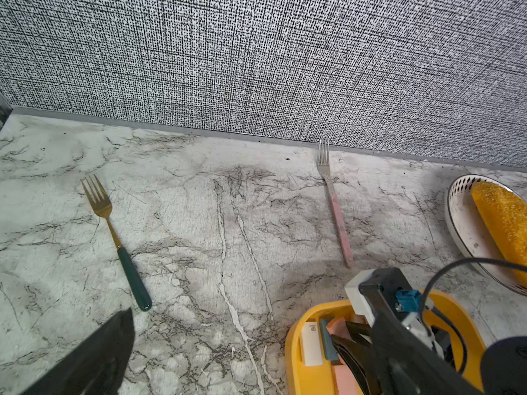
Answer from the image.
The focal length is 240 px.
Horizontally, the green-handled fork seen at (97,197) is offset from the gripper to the left.
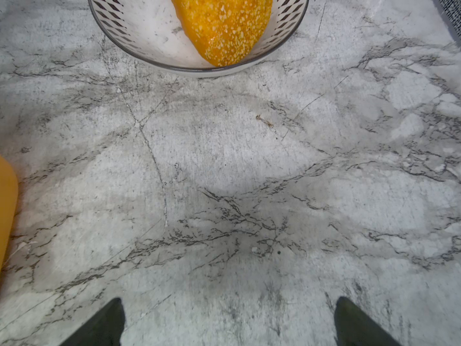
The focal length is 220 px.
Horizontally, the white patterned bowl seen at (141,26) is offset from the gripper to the left.
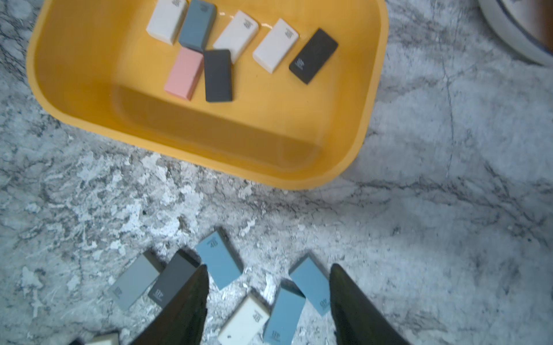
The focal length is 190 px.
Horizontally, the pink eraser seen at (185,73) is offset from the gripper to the left.
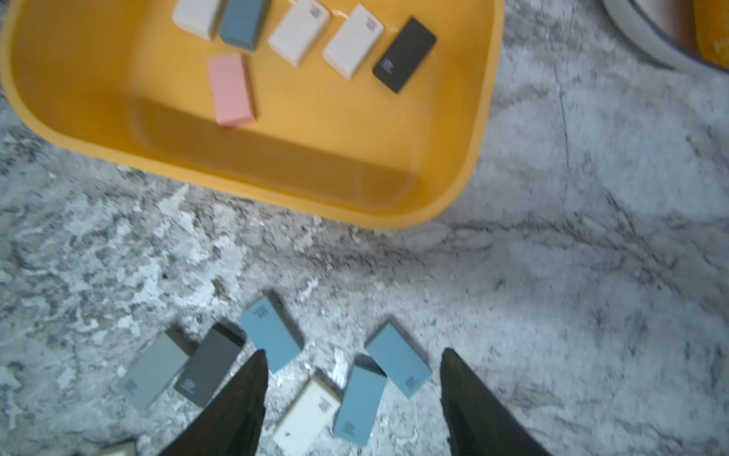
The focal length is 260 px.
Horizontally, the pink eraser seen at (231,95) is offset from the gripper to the left.
